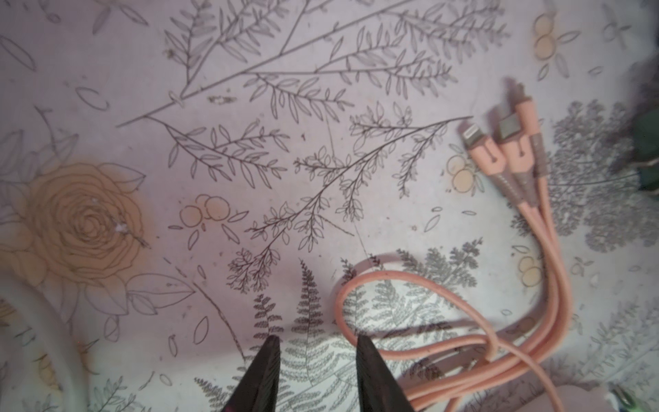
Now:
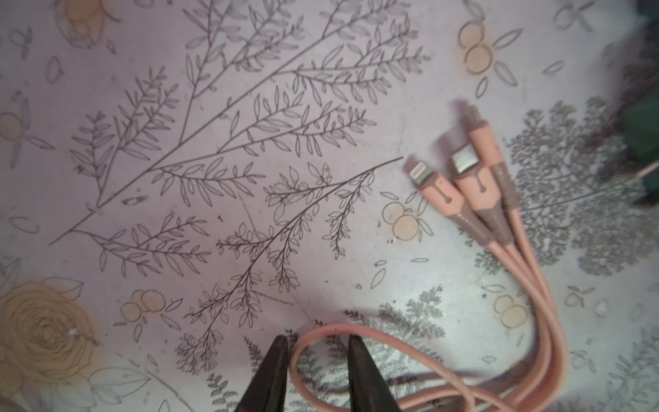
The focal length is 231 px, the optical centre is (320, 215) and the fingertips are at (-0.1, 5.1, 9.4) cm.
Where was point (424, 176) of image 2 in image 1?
[475, 137]
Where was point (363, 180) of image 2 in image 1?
[437, 130]
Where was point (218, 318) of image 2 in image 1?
[279, 238]
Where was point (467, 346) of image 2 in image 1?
[492, 298]
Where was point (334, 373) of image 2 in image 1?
[376, 309]
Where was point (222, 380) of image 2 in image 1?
[269, 302]
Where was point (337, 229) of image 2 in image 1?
[407, 171]
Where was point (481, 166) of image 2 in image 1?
[522, 133]
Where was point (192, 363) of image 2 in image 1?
[243, 280]
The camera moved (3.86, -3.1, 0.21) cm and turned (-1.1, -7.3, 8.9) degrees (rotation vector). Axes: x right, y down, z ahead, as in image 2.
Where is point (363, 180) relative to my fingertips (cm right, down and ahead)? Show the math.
In image 1: (437, 130)
Lens distortion: small
With the camera's turn undone = (437, 130) rotated by (1.1, 7.3, -8.9) degrees = (461, 97)
Disparity in x = 461 - 363 = 98 px
Pixels from centre = 461 - 320 = 141 px
Depth = (focal length * move right - pixels from centre * move ahead) / disparity = (231 * 3.86 - 141 * 0.21) / 98 = (891.66 - 29.61) / 98 = 862.05 / 98 = 8.8 cm
Right of the camera = (x - centre x) * depth / focal length = (363 - 320) * 8.8 / 231 = 1.6 cm
Down from the camera = (y - centre y) * depth / focal length = (180 - 215) * 8.8 / 231 = -1.3 cm
Offset = (right, down, depth) - fingertips = (1.6, -1.3, 8.8) - (-0.1, 5.1, 9.4) = (1.7, -6.4, -0.6) cm
Between the fingers? no
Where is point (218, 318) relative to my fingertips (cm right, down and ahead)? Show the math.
In image 1: (279, 238)
Lens distortion: small
With the camera's turn undone = (279, 238) rotated by (1.1, 7.3, -8.9) degrees = (312, 237)
Disparity in x = 312 - 218 = 94 px
Pixels from centre = 312 - 320 = -8 px
Depth = (focal length * move right - pixels from centre * move ahead) / disparity = (231 * 3.86 - (-8) * 0.21) / 94 = (891.66 - (-1.68)) / 94 = 893.34 / 94 = 9.5 cm
Right of the camera ~ -4.2 cm
Down from the camera ~ 3.9 cm
Offset = (right, down, depth) - fingertips = (-4.2, 3.9, 9.5) - (-0.1, 5.1, 9.4) = (-4.1, -1.2, 0.1) cm
Between the fingers? maybe
